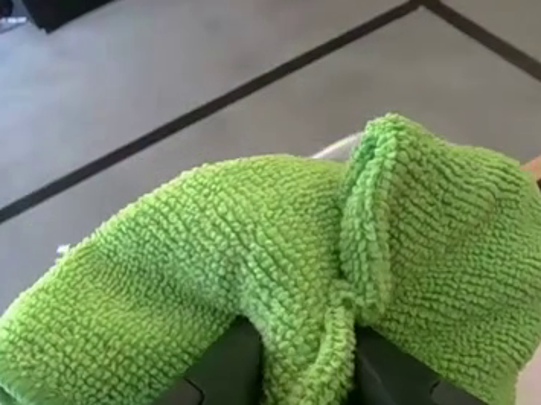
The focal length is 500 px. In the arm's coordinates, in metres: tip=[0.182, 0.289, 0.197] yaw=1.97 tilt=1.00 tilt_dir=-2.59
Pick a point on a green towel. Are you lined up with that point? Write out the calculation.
Green towel: at (297, 296)
Going straight down, the gripper lands at: (300, 340)
Offset right in the image ≈ 0.002 m
Offset up in the image ≈ 0.000 m
Image right, in the arm's axes = (cos(yaw), sin(yaw)) = (cos(1.97), sin(1.97)) = (-0.389, 0.921)
Image up, in the arm's axes = (-sin(yaw), cos(yaw)) = (-0.921, -0.389)
Move = offset right · image right + offset up · image up = 0.002 · (-0.389, 0.921) + 0.000 · (-0.921, -0.389) = (-0.001, 0.002) m
New position = tip + move = (0.182, 0.289) + (-0.001, 0.002) = (0.181, 0.291) m
Length of the move = √((-0.001)² + 0.002²) = 0.002 m
Lined up (within 0.02 m)? 0.002 < 0.02, so yes
